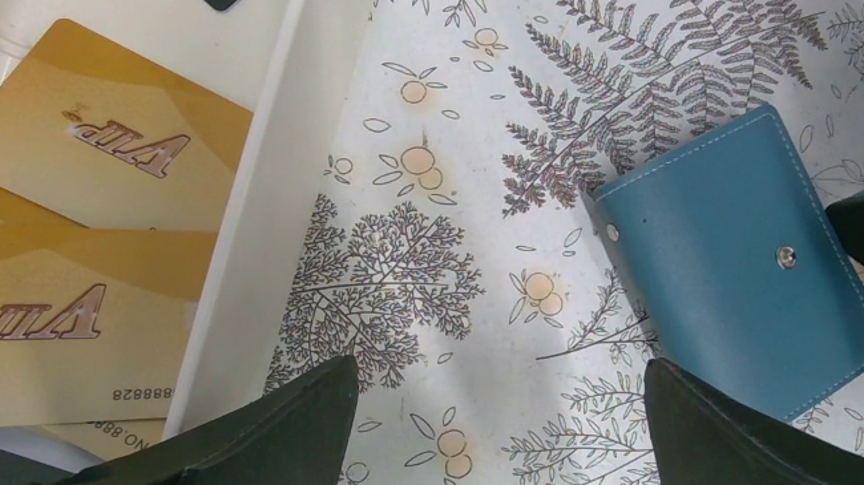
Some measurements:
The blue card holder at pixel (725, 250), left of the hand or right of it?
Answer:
right
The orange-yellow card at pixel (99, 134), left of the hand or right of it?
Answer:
left
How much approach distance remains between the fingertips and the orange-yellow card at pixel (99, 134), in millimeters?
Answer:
around 61 mm
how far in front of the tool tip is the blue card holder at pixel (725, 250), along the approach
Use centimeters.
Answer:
around 5.5 cm
